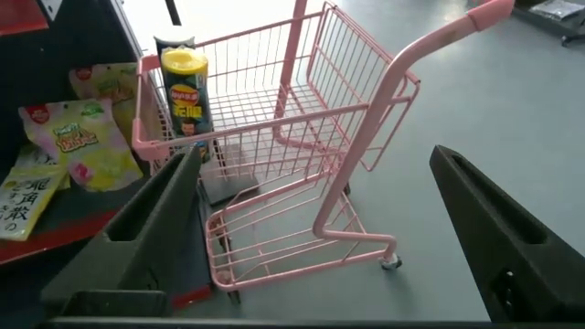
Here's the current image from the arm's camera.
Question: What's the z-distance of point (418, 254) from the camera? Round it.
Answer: 45 inches

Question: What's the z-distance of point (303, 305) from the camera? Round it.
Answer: 40 inches

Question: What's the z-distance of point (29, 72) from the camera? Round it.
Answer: 26 inches

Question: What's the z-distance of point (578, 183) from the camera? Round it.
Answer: 54 inches

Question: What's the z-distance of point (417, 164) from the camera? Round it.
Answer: 56 inches

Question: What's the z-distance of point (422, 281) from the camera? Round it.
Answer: 42 inches

